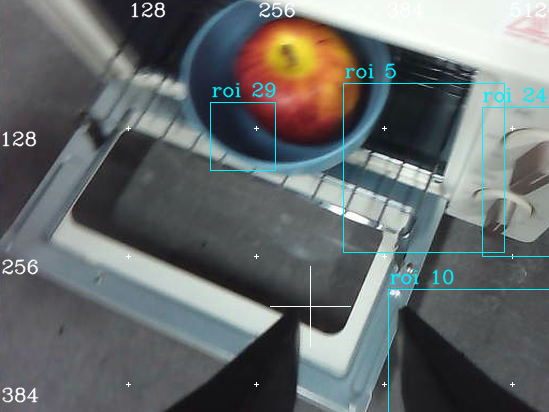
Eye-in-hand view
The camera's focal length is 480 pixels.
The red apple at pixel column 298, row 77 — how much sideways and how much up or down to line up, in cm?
left: 2.8, up: 4.2
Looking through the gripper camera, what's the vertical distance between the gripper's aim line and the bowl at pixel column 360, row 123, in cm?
up: 1.5
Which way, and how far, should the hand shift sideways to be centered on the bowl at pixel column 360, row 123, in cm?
right: 0.8
